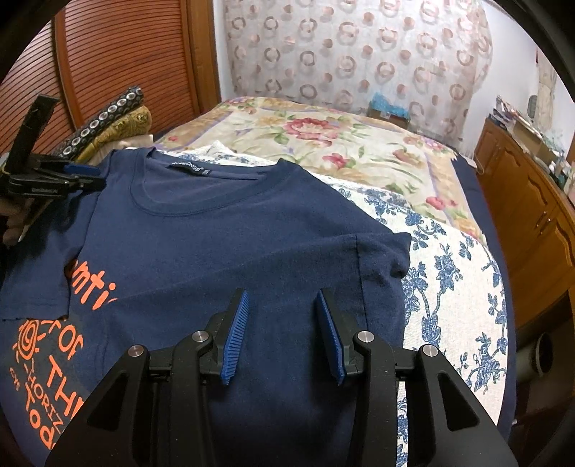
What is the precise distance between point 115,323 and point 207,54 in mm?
2203

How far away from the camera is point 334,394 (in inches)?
3.47

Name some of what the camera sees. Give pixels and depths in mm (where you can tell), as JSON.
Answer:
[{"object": "circle-patterned curtain", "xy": [359, 50]}, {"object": "blue-flowered bedspread", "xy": [449, 273], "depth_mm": 137}, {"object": "wooden cabinet", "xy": [532, 201]}, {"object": "cream bedspread", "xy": [345, 144], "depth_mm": 825}, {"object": "navy T-shirt", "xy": [223, 230], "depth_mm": 158}]

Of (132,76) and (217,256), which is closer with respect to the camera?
(217,256)

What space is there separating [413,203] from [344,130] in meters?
0.537

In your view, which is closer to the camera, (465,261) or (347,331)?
(347,331)

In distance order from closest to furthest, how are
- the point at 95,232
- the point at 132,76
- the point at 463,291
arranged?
the point at 463,291, the point at 95,232, the point at 132,76

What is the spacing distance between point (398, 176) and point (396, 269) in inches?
26.99

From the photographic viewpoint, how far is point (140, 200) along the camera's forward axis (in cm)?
18.7

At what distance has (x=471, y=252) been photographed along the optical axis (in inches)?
5.81

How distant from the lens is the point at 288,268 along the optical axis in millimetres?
131

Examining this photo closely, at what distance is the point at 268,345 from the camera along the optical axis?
107 mm

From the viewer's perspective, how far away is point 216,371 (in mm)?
62

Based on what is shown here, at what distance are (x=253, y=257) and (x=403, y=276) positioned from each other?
0.098 metres

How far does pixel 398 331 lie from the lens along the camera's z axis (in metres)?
0.103

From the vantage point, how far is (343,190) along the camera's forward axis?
0.637ft

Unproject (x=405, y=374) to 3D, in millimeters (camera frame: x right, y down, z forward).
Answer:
(47, 51, 63)

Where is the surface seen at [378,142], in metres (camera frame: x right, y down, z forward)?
(0.428, -0.425, 0.851)
